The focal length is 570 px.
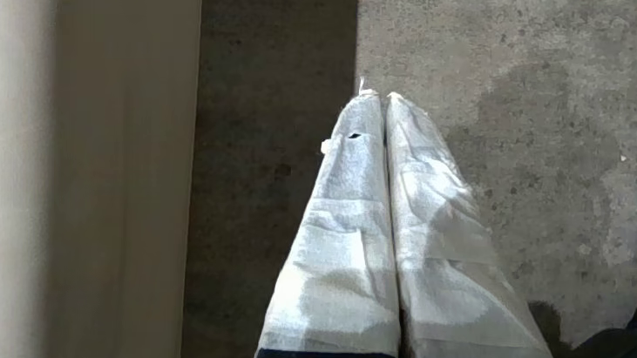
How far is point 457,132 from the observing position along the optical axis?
0.591 metres

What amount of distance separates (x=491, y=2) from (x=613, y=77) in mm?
150

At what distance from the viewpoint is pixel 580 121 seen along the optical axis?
58.7cm

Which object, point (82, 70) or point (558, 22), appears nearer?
point (82, 70)

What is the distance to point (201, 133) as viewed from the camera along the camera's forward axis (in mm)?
599

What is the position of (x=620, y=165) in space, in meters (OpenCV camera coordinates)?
(0.315, -0.014, 0.587)

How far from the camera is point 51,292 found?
0.642 ft

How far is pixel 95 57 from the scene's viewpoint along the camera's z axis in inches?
8.49

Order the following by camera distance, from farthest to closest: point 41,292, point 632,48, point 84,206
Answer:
point 632,48
point 84,206
point 41,292

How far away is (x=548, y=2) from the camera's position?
58.4 cm

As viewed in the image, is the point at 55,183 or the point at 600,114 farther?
the point at 600,114

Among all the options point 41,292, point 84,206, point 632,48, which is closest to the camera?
point 41,292

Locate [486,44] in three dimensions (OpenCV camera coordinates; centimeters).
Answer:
(17.7, -14.1, 58.7)

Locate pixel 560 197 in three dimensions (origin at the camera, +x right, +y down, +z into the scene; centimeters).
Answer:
(25.3, 1.9, 59.0)

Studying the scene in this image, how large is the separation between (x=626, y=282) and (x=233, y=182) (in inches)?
16.60

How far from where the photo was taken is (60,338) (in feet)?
0.667

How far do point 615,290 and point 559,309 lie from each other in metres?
0.062

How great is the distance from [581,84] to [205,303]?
0.457m

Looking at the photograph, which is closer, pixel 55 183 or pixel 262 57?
pixel 55 183

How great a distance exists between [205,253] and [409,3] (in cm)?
34.0

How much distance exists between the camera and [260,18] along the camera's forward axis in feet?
1.946

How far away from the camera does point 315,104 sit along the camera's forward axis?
594 mm

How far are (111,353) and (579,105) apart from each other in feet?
1.698
